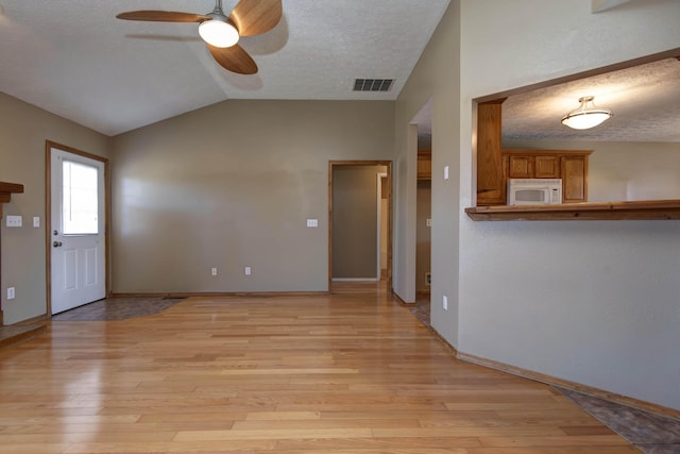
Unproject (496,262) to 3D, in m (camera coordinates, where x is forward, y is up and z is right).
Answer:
(2.38, -0.27, 1.20)

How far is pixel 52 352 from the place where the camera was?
269 cm

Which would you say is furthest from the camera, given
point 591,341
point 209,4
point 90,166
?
point 90,166

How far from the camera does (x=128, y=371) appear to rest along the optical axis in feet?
7.66

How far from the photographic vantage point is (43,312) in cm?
364

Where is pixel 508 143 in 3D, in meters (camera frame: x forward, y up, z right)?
(5.30, 1.43, 2.88)

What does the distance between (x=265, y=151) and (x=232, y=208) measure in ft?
3.39

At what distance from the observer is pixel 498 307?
2.38 m

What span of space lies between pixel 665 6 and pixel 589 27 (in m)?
0.34

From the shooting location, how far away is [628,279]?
1921mm

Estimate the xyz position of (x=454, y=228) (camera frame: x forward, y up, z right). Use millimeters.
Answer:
(2629, -9, 966)

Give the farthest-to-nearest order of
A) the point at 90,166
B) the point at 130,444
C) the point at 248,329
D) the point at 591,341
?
the point at 90,166
the point at 248,329
the point at 591,341
the point at 130,444

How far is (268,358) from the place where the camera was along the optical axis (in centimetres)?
256

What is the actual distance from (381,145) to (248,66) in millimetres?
2632

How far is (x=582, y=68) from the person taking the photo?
1.99 m

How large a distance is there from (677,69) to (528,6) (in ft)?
6.22

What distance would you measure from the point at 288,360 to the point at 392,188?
3142 mm

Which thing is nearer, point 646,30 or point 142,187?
point 646,30

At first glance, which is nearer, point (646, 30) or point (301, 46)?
point (646, 30)

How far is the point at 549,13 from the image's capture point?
209 cm

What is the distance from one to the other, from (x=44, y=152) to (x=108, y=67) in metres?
1.36

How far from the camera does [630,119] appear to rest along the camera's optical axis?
4.21 m

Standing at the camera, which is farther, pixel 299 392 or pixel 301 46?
pixel 301 46
